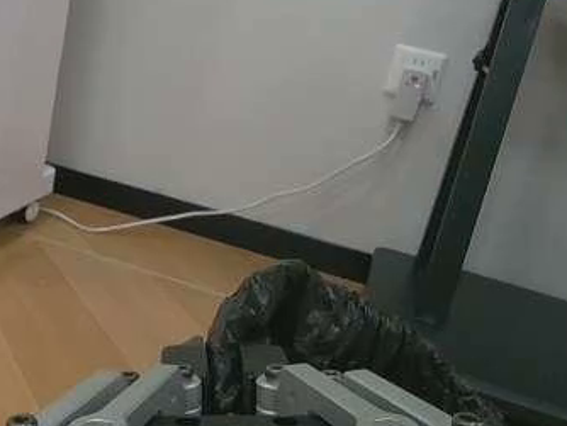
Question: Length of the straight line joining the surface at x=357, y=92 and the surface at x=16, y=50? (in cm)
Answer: 58.8

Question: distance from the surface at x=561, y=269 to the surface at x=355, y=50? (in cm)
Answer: 52.2

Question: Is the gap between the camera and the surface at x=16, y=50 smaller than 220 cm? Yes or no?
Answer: Yes

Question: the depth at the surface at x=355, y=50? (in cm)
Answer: 118.7

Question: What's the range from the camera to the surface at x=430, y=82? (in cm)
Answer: 116.9

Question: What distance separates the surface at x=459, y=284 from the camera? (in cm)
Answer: 113.9

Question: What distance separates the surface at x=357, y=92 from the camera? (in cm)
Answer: 120.4

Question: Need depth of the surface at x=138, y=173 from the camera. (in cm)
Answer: 130.1

